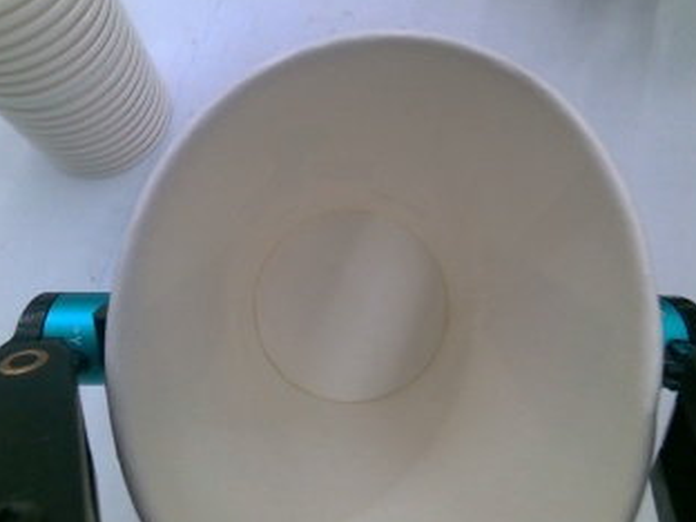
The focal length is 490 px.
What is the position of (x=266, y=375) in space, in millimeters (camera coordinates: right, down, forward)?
(-19, 27, 111)

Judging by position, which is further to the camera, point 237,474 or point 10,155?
point 10,155

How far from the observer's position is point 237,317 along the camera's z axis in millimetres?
106

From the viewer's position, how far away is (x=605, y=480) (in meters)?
0.075

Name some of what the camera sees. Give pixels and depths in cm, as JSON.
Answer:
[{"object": "cup", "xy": [371, 315], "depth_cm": 12.1}]

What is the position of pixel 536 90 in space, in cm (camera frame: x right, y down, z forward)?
(3.1, -2.8, 8.3)

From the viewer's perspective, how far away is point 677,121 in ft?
0.815

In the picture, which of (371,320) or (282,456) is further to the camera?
(371,320)

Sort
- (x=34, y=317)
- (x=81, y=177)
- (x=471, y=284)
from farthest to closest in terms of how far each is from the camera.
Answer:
1. (x=81, y=177)
2. (x=471, y=284)
3. (x=34, y=317)

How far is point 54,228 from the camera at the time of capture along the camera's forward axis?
8.89 inches

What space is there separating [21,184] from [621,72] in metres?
0.314

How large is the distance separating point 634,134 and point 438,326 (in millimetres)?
190

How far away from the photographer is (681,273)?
0.725ft

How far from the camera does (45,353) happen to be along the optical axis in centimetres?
6.5

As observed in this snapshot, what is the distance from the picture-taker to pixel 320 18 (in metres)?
0.273

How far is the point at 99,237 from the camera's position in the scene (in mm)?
224

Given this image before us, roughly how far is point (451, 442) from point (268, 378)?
0.137ft

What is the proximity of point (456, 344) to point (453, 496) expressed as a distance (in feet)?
0.106
